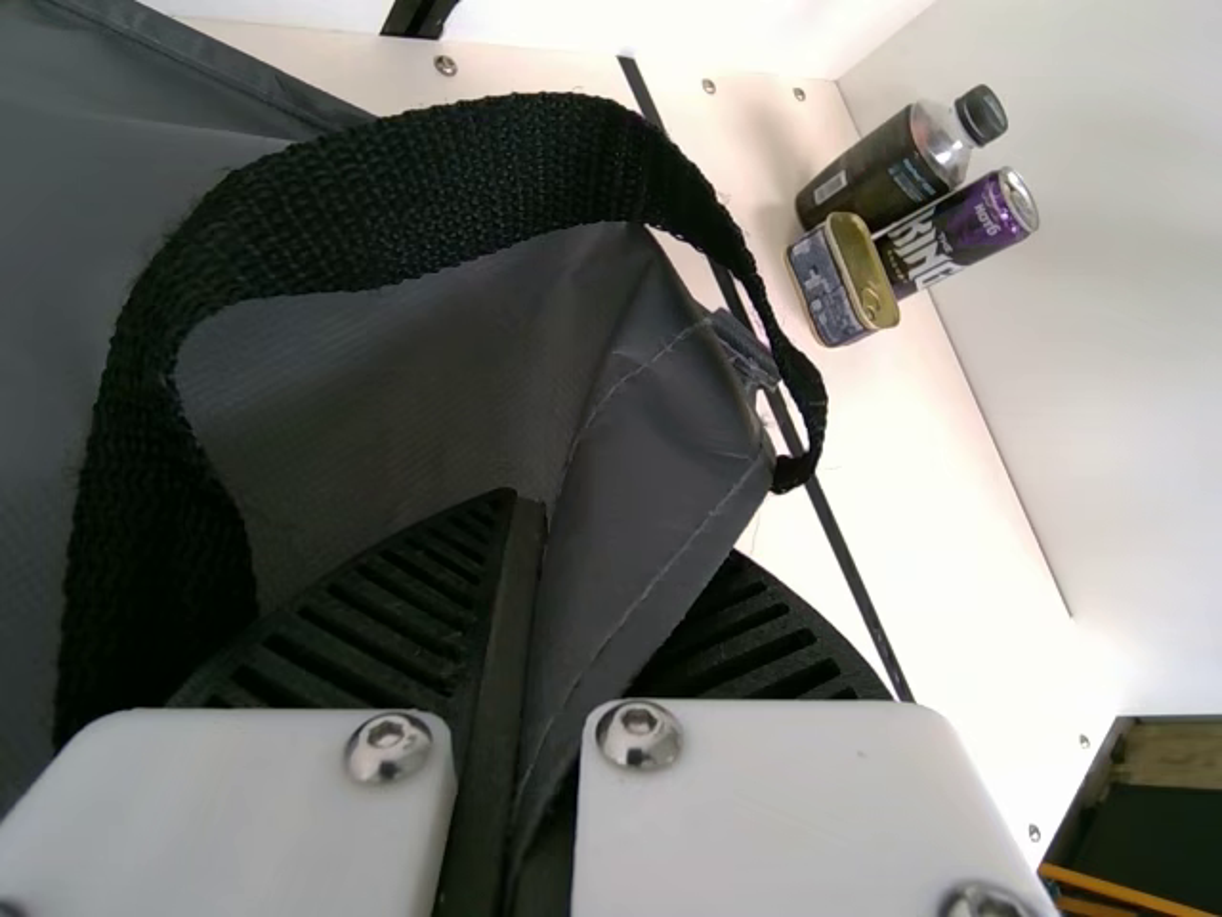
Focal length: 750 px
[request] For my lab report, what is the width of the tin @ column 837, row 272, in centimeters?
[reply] 6.8 cm
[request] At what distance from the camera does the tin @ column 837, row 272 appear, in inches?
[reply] 22.4 in
